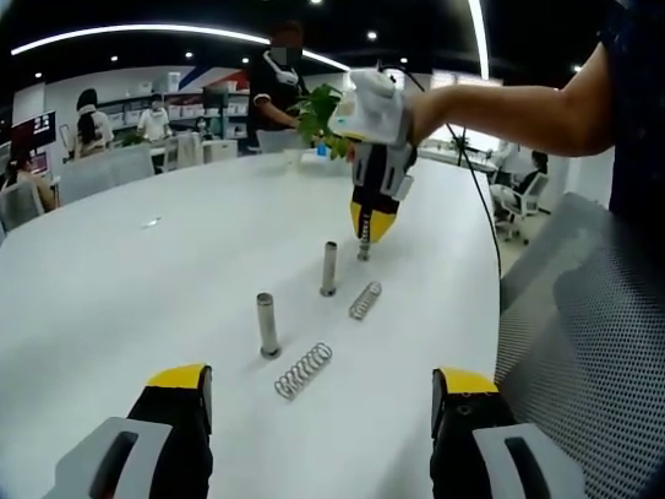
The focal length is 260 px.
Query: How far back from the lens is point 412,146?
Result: 26.2 centimetres
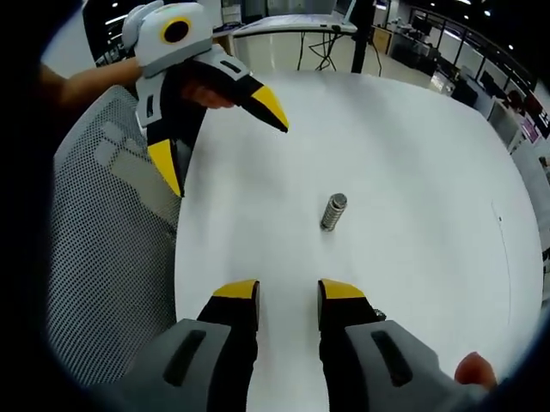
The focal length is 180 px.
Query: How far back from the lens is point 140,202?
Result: 18.6 centimetres
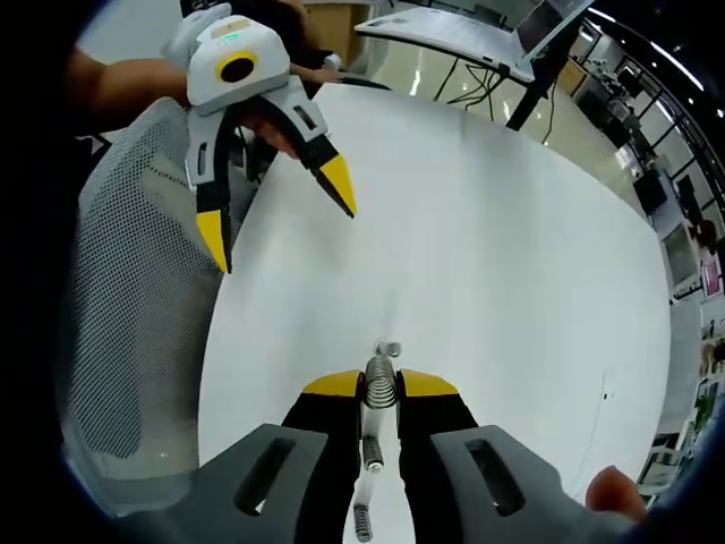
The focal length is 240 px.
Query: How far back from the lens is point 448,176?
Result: 29.8 centimetres
